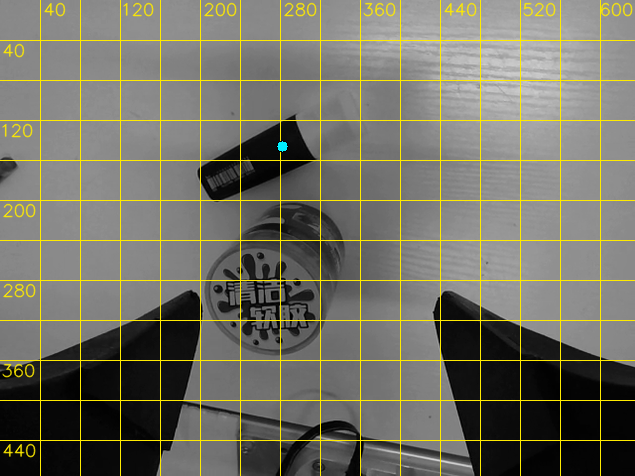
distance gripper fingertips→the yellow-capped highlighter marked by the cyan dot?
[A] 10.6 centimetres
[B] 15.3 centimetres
[A]
